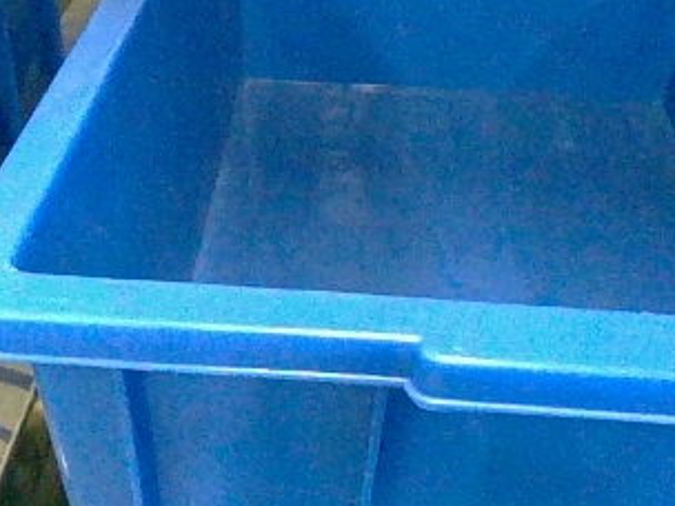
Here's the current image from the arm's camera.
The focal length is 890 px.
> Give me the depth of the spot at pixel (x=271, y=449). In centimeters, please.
23.7
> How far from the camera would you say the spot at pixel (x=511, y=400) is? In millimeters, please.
192
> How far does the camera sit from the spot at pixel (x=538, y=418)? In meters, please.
0.216
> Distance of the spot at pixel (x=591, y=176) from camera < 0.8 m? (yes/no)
Yes.
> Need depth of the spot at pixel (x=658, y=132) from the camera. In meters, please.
0.646
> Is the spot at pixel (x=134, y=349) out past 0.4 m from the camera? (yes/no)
No.
